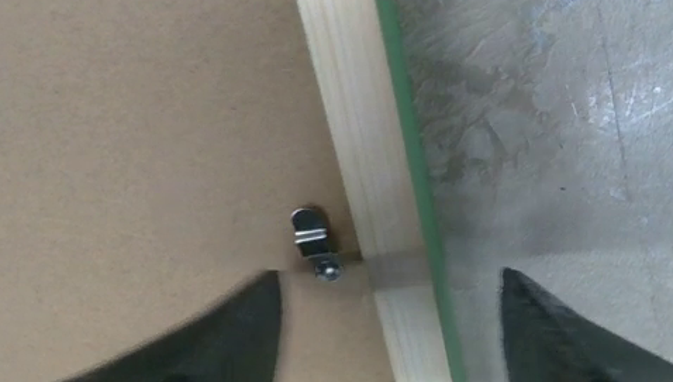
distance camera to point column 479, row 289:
164 millimeters.
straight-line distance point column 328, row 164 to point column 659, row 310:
96 millimeters.
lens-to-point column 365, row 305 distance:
174 millimeters.
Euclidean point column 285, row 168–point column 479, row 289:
61 millimeters.
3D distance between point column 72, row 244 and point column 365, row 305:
85 millimeters.
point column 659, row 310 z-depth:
155 millimeters.
